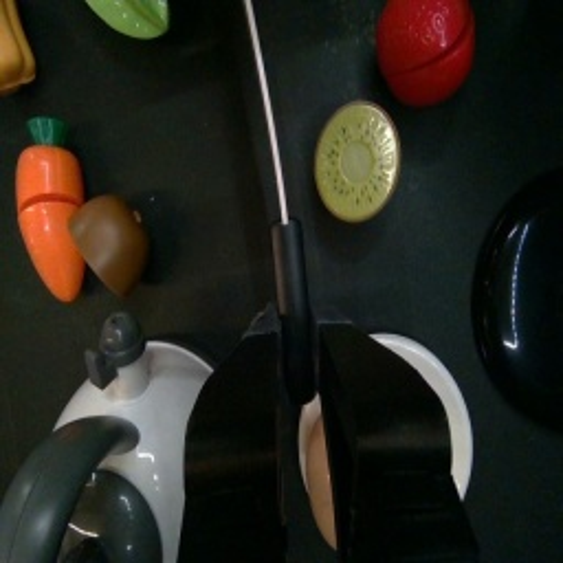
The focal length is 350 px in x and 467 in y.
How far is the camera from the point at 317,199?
0.748 feet

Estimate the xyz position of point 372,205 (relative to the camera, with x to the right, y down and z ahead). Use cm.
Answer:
(5.1, -3.5, 19.5)

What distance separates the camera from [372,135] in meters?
0.19

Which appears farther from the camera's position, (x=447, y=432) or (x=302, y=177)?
(x=302, y=177)

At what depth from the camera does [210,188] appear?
237 millimetres

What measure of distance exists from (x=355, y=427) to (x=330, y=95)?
193 millimetres

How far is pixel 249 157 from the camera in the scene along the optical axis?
0.766ft

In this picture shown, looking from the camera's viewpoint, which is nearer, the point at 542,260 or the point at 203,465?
the point at 203,465

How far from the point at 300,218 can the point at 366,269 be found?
0.05 m

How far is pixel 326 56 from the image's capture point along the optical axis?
22.5 centimetres

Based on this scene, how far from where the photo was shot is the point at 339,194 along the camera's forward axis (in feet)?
0.65

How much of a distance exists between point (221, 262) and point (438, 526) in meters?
0.20

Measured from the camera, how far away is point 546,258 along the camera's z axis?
7.96 inches

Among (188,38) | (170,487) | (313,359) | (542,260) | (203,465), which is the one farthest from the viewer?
(188,38)

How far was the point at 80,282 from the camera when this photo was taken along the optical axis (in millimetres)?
236

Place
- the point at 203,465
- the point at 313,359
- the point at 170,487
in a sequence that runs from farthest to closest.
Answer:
1. the point at 170,487
2. the point at 313,359
3. the point at 203,465

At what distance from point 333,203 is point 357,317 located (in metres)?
0.06

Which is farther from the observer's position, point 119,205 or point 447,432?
point 119,205

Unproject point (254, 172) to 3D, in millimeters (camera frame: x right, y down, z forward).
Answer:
(-19, -59, 234)

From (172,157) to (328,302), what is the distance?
0.429ft

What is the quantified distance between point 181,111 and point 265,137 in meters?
0.06

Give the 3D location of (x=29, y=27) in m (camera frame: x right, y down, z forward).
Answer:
(-0.179, -0.140, 0.245)

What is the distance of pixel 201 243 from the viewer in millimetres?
240
